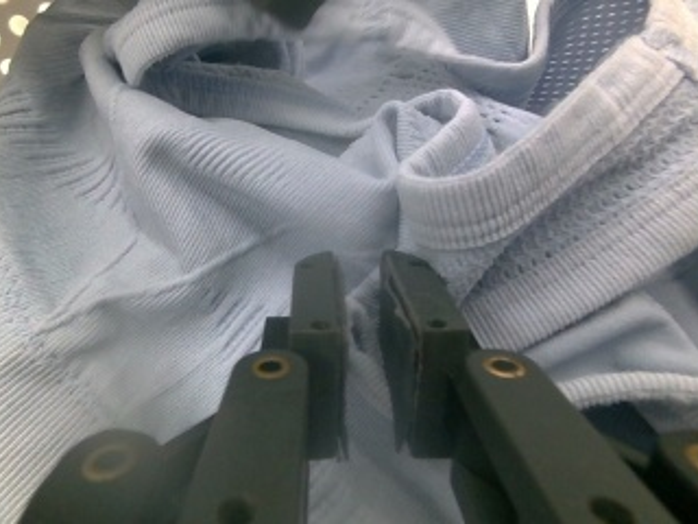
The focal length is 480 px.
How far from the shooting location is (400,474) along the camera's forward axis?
97 millimetres

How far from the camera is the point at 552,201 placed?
0.098 meters

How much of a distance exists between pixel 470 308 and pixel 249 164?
0.058 metres

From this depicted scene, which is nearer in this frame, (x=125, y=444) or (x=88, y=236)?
(x=125, y=444)

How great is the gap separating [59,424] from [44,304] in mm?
27

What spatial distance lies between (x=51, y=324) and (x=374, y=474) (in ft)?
0.250

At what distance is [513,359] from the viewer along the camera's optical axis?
7.1 cm

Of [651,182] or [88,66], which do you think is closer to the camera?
[651,182]

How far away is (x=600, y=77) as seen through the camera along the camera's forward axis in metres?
0.090

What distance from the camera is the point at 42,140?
0.417 ft

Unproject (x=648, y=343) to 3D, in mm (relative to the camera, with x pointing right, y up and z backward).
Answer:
(59, -16, -97)

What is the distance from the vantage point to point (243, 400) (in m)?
0.060

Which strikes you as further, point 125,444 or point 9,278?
point 9,278

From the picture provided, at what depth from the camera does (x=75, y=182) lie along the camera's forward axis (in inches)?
4.96

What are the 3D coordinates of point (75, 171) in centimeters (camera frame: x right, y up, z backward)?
(-7.7, 2.5, -12.7)

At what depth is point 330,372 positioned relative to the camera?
74mm

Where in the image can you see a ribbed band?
(557, 156)

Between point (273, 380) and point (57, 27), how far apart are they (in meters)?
0.129
